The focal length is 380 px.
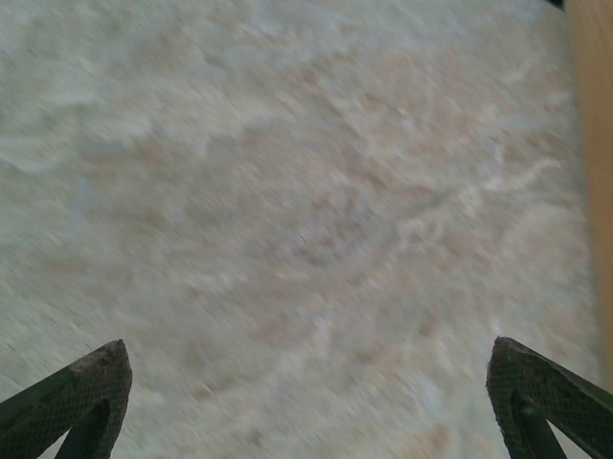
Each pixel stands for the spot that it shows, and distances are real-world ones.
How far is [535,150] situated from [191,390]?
31.1 centimetres

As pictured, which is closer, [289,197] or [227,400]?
[227,400]

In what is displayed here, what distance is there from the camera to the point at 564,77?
1.144 feet

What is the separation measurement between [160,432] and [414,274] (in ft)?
0.545

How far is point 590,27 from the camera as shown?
0.352m

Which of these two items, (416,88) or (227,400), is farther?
(416,88)

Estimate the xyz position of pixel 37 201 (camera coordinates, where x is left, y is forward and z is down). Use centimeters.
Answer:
(14.0, 19.4, -1.6)

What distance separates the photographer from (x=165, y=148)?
0.222 metres

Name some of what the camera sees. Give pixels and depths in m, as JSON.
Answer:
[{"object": "wooden tray", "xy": [594, 143], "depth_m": 0.308}]

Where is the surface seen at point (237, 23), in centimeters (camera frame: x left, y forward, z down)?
(4.9, 26.7, -14.9)

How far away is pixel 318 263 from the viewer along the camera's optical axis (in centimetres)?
22.5

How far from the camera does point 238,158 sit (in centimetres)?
23.3

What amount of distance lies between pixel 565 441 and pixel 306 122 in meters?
0.259

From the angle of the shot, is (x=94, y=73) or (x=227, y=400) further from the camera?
(x=94, y=73)

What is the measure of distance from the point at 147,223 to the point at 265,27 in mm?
170

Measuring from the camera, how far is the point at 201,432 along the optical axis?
0.180 meters

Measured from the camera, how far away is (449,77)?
307mm

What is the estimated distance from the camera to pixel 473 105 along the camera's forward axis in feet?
0.998
